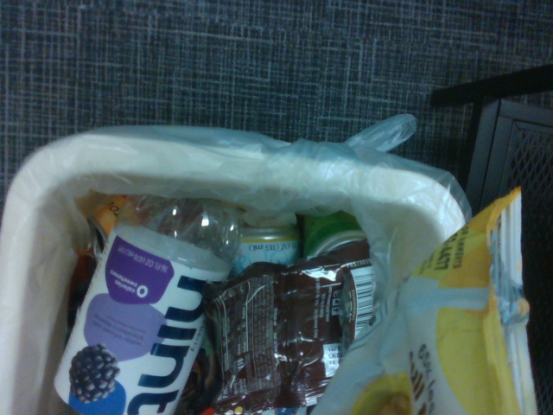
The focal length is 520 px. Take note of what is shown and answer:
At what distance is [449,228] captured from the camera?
0.278 m

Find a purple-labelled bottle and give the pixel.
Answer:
[143, 328]

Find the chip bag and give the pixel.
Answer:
[458,346]

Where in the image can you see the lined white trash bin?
(173, 164)

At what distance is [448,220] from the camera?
0.279 m

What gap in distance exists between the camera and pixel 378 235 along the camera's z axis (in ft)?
1.028

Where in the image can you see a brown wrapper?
(284,337)
